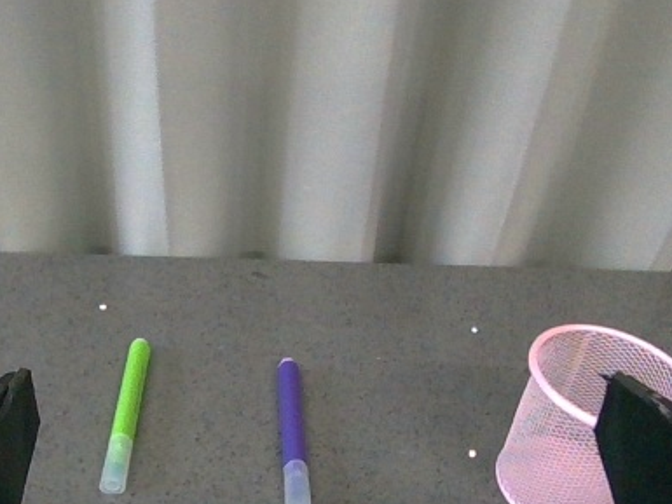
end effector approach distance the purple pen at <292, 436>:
25.7 cm
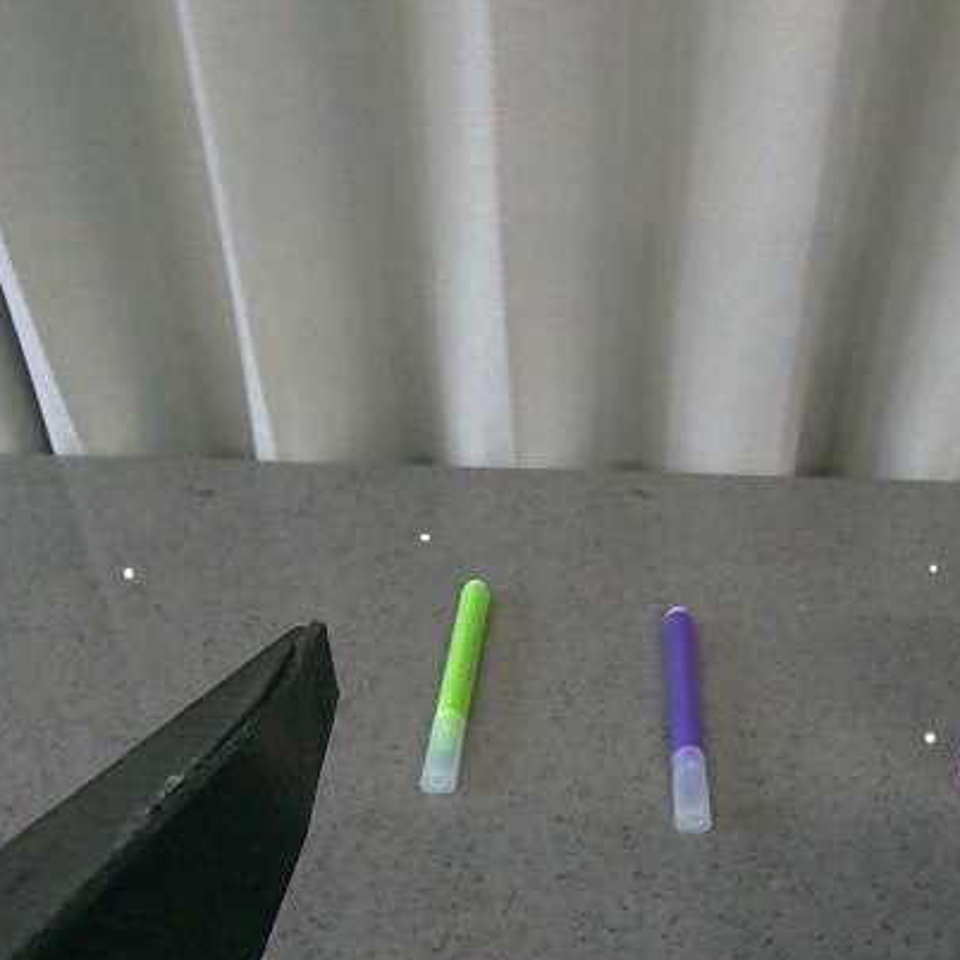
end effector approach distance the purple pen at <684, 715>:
25.7 cm
